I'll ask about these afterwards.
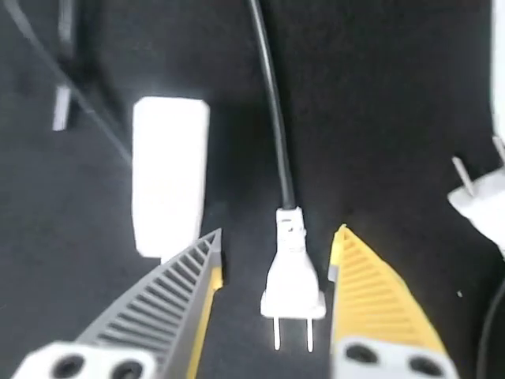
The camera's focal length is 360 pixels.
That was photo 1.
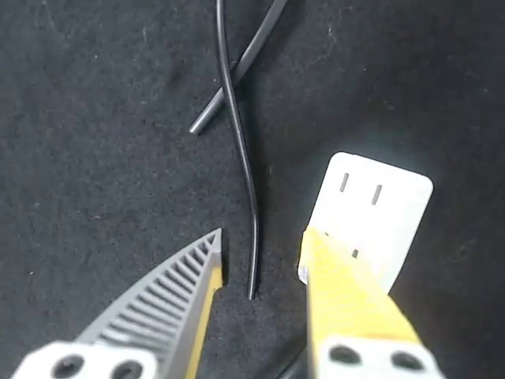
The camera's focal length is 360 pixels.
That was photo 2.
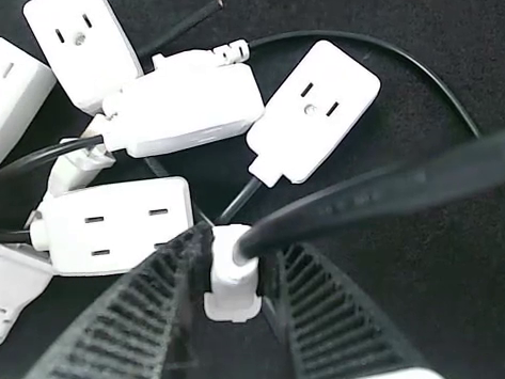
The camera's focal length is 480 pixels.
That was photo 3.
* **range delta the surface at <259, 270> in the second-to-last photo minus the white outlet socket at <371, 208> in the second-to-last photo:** 1.0 inches
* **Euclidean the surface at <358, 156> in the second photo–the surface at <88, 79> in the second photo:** 4.4 inches
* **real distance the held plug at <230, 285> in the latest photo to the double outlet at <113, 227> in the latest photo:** 2.9 inches
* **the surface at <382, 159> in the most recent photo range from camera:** 7.5 inches
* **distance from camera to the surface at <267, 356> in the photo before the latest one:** 5.8 inches
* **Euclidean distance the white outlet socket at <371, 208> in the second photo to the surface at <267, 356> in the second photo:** 3.0 inches
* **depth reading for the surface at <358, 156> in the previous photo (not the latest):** 5.3 inches
